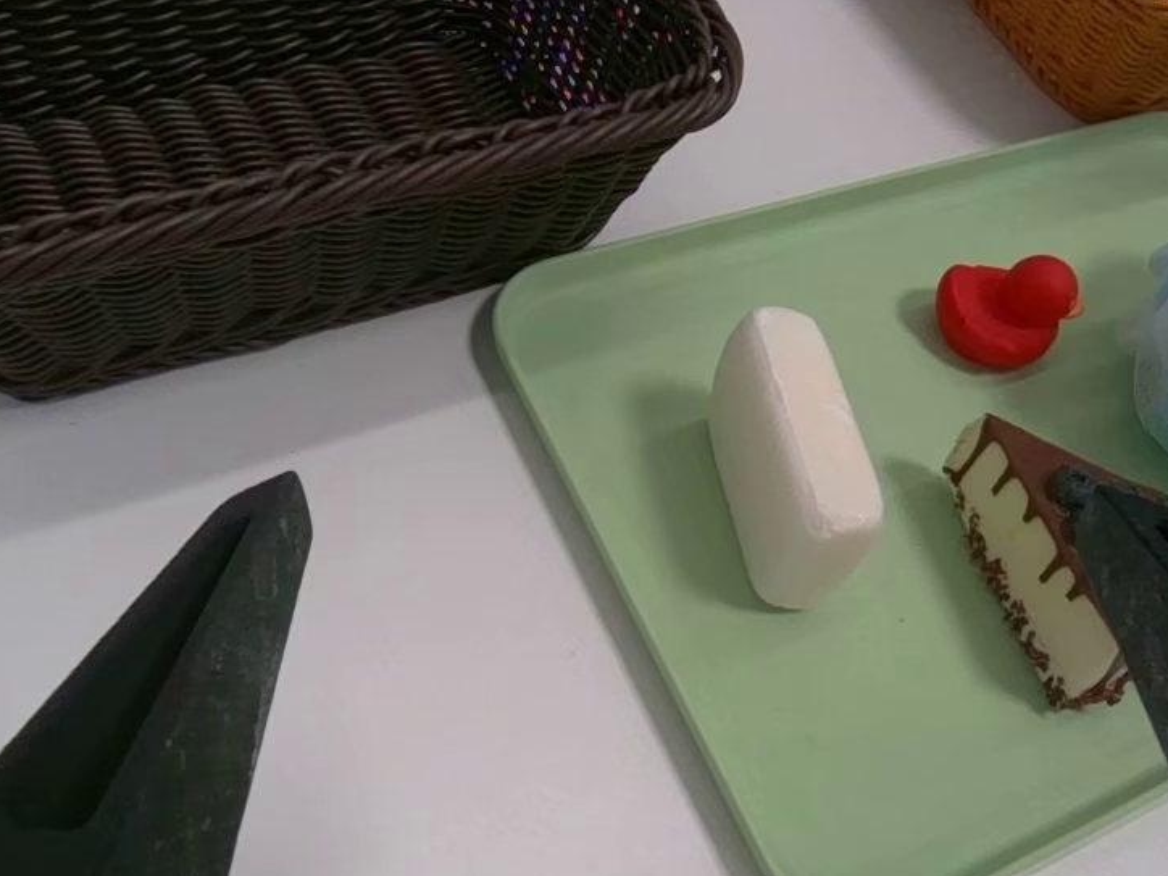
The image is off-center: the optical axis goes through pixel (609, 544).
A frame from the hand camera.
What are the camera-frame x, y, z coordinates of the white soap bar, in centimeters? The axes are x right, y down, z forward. (5.3, -3.2, 31.4)
